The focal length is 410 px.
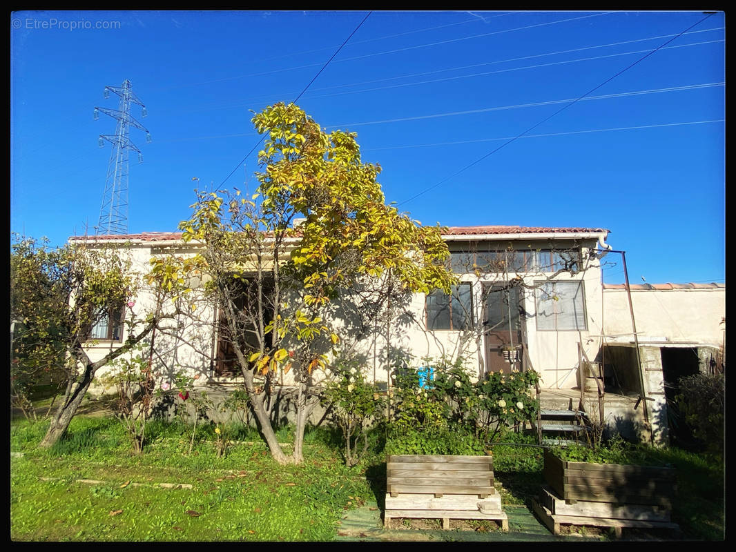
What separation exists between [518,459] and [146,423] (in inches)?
243

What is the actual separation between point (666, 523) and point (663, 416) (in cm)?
365

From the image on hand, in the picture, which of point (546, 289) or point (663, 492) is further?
point (546, 289)

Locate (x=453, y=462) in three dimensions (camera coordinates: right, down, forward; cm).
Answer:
(90, 196, 429)

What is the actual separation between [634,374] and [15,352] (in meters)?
9.69

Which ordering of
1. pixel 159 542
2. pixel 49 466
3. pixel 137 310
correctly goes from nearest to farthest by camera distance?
pixel 159 542 < pixel 49 466 < pixel 137 310

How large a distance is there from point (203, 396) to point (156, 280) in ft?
6.97

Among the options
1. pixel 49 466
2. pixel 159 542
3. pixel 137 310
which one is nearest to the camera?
pixel 159 542

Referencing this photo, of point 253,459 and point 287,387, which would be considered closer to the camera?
point 253,459

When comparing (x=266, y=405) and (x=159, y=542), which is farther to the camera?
(x=266, y=405)

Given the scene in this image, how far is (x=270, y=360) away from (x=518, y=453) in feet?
13.2

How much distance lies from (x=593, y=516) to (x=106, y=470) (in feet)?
19.2

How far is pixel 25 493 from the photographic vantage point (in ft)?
14.2

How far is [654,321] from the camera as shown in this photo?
9.24m

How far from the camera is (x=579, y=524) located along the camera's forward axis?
4.09m

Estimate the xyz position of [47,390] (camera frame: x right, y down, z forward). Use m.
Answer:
(-5.43, 1.95, 6.93)

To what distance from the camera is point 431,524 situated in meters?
4.23

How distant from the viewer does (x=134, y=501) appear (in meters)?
4.46

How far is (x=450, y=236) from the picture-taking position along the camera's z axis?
9.05 meters

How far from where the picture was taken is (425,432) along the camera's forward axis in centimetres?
498

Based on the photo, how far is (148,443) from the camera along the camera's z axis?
6.55 m

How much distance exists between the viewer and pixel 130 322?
660 cm

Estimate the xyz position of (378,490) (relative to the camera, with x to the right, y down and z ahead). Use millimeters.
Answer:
(124, 2666, 5070)
